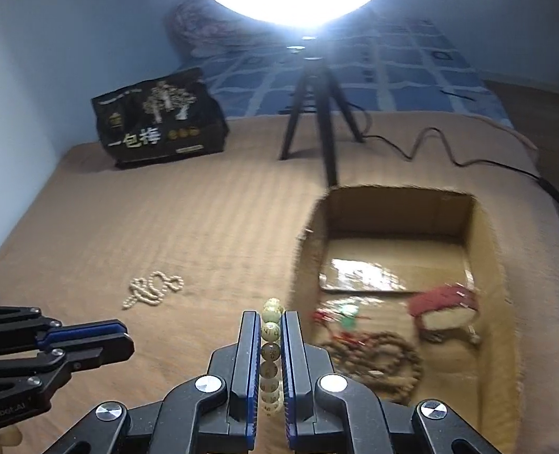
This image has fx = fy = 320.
1. between the surface at [493, 18] and the surface at [95, 229] which is further from camera
the surface at [493, 18]
2. between the surface at [150, 172] and the surface at [475, 183] which is further from camera
the surface at [150, 172]
3. between the surface at [388, 223] and the surface at [239, 375] which is further from camera
the surface at [388, 223]
4. Report the depth value at the surface at [274, 99].
68.8 centimeters
5. What's the as-the-crow-flies distance from the surface at [239, 375] to the surface at [150, 172]?
53.3 centimeters
6. If you measured straight from the surface at [475, 183] to the surface at [95, 229] with a ruler, what would you get?
57.9 centimeters
